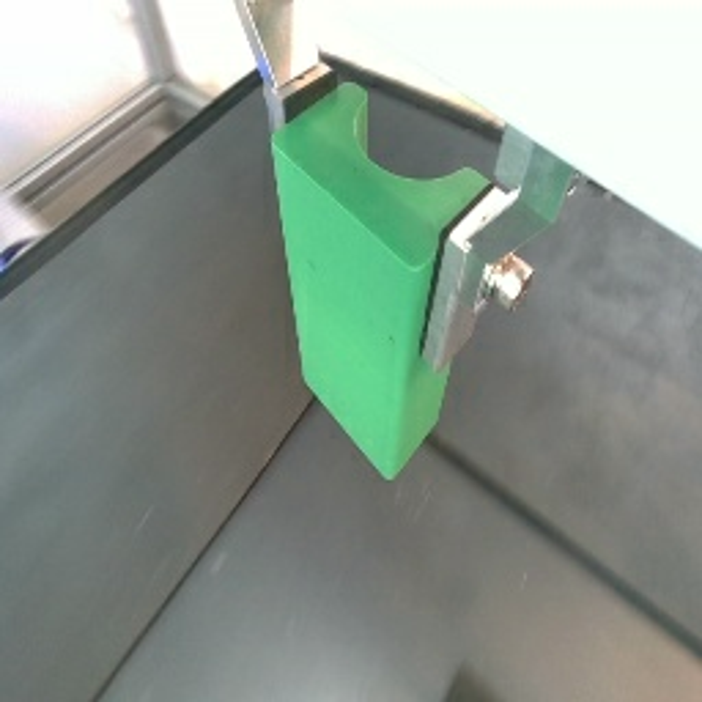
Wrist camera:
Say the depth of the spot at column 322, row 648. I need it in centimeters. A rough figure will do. 33
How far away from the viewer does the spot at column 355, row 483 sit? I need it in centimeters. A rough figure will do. 39
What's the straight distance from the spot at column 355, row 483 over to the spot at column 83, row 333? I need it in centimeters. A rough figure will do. 24
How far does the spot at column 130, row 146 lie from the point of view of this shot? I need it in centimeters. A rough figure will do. 82
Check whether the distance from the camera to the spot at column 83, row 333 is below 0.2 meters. no
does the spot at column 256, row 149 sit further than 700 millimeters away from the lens no
